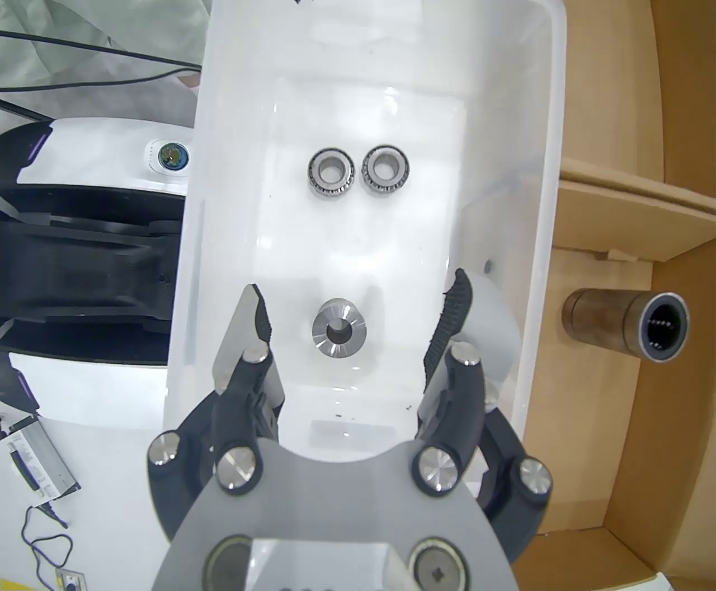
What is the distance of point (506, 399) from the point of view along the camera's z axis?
0.495ft

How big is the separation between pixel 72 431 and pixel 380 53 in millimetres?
1201

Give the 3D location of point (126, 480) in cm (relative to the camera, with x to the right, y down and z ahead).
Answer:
(-68.3, 60.7, 76.1)

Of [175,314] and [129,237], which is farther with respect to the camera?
[129,237]

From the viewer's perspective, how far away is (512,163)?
16.9 centimetres

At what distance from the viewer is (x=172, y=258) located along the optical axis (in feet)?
1.77

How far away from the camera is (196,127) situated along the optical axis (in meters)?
0.13

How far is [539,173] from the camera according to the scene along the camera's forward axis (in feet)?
0.47

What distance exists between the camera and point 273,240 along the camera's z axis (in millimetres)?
227

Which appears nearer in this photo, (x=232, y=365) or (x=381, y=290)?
(x=232, y=365)

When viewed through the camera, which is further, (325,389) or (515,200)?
(325,389)

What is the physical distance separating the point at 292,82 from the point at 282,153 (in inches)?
2.46

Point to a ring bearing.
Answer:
[331,173]

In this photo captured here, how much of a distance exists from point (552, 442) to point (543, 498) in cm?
24.9

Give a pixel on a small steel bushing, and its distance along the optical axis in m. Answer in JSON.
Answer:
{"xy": [339, 334], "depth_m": 0.185}

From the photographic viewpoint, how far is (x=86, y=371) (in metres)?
0.44

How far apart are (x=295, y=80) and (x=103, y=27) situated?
384 millimetres

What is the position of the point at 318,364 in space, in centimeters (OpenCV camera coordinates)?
(-2.7, 7.0, 23.2)

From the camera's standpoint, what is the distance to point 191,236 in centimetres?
13.0
